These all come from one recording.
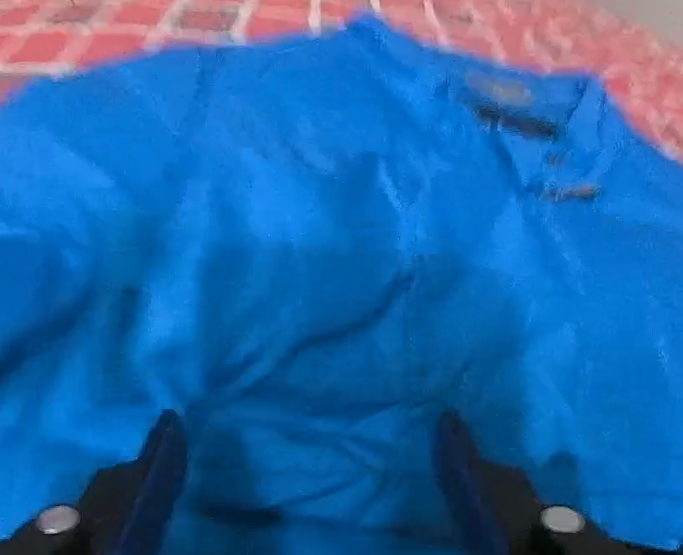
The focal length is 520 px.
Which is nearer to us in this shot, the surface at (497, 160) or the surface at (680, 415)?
the surface at (680, 415)
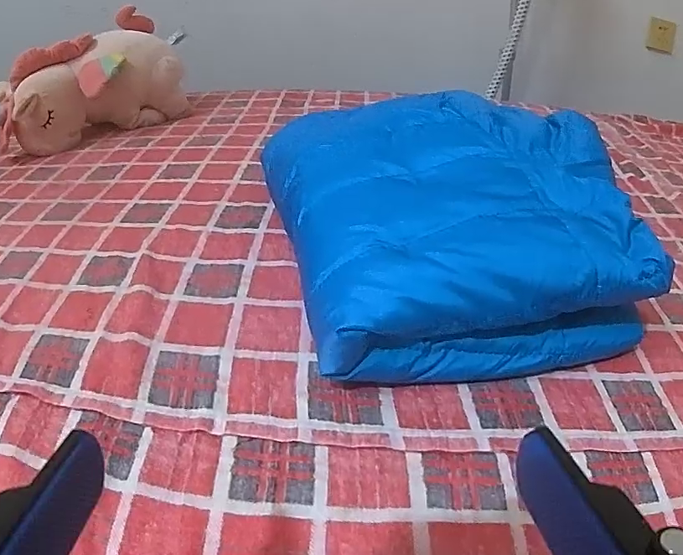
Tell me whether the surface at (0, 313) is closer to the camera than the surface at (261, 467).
no
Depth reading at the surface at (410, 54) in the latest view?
about 118cm
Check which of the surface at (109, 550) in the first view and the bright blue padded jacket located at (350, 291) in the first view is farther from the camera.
the bright blue padded jacket located at (350, 291) in the first view
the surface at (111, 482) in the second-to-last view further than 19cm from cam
no
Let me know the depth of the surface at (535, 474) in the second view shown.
about 10cm
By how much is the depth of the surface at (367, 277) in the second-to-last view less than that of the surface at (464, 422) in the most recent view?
11cm
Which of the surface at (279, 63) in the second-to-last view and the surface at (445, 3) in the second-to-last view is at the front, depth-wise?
the surface at (279, 63) in the second-to-last view
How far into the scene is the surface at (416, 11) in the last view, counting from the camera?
about 112cm
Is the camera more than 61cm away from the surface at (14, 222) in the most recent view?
no
